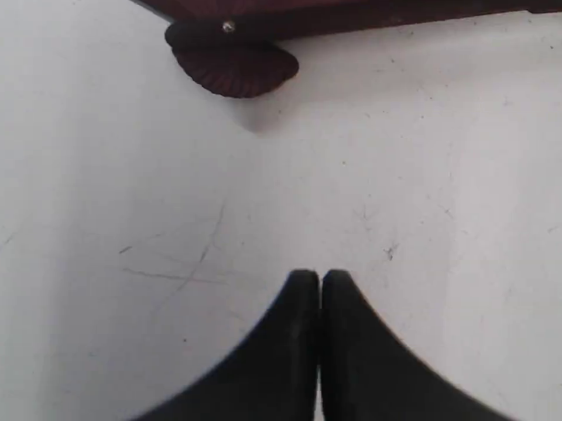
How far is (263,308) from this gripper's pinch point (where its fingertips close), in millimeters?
111

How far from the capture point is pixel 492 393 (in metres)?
0.22

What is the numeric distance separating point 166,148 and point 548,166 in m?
0.16

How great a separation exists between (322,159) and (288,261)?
0.04m

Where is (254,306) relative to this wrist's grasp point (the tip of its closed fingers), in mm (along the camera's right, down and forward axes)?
(-20, 18, 109)

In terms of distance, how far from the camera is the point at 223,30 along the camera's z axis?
19.5 centimetres

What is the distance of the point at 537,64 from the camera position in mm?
206

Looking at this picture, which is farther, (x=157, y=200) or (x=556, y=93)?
(x=157, y=200)

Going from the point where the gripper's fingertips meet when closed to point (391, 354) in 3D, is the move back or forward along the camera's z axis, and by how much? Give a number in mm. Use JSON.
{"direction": "back", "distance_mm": 42}

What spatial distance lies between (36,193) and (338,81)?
0.459ft

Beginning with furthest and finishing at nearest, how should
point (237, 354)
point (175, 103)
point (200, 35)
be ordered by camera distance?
point (175, 103)
point (200, 35)
point (237, 354)

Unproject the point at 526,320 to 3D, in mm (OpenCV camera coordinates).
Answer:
(100, 45, 213)

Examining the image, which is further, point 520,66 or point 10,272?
point 10,272

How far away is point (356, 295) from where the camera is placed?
10.2 cm

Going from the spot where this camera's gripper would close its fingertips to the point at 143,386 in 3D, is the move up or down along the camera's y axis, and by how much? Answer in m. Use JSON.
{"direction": "down", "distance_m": 0.053}

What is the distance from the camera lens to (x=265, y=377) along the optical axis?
74 mm

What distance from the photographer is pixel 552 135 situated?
0.21 meters

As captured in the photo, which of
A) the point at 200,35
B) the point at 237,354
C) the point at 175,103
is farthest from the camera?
the point at 175,103

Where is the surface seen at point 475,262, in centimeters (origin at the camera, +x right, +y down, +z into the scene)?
(8.0, 2.2, 21.5)

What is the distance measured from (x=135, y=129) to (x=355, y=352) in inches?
7.03

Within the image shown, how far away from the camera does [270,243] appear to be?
8.97 inches

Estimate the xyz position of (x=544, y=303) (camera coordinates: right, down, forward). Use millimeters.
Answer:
(107, 38, 212)

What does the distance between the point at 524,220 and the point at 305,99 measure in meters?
0.10

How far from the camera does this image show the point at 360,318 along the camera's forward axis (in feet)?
0.30

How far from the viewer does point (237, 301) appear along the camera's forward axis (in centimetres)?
23.2

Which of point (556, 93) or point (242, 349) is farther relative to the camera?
point (556, 93)

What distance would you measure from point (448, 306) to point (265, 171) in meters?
0.09
